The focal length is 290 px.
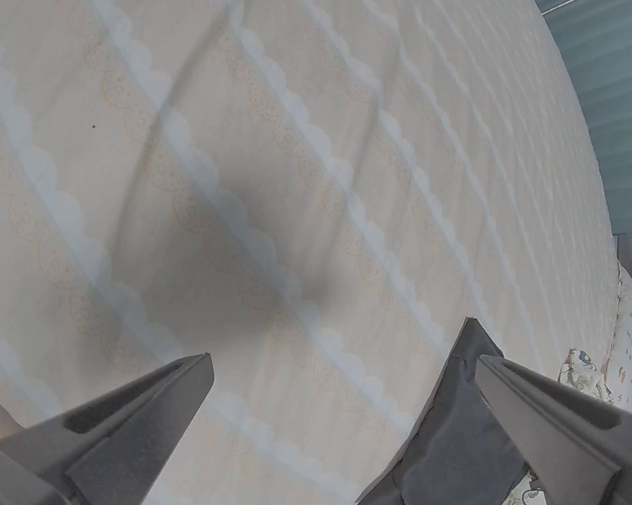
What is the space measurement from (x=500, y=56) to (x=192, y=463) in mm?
620

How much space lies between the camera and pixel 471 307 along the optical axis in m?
0.275

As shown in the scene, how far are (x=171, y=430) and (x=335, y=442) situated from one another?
6.36 inches

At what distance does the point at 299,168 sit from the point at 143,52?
0.120m

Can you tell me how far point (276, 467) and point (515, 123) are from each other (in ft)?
1.662

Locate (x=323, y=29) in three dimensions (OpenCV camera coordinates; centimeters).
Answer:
(0.3, -17.7, 18.8)

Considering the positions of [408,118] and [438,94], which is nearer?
[408,118]

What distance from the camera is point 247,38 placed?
0.523 feet

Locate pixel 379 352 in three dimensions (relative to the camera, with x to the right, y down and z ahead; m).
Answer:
(0.047, 0.078, 0.214)

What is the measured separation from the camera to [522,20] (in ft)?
1.525

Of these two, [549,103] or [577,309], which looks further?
[577,309]

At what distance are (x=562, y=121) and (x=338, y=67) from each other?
2.349 ft

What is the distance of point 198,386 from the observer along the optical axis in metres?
0.087

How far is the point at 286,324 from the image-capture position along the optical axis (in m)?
0.177

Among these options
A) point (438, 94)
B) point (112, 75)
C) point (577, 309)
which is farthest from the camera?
point (577, 309)

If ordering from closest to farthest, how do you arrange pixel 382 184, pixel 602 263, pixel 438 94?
pixel 382 184, pixel 438 94, pixel 602 263

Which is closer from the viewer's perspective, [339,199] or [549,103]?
[339,199]

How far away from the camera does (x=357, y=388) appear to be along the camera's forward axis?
204 mm

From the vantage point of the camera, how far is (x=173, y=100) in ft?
0.461

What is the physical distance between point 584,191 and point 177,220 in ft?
3.131

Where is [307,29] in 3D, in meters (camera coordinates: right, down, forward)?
(-0.010, -0.169, 0.181)

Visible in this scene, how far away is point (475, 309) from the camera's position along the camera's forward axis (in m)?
0.279

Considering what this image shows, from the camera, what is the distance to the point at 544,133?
0.424m
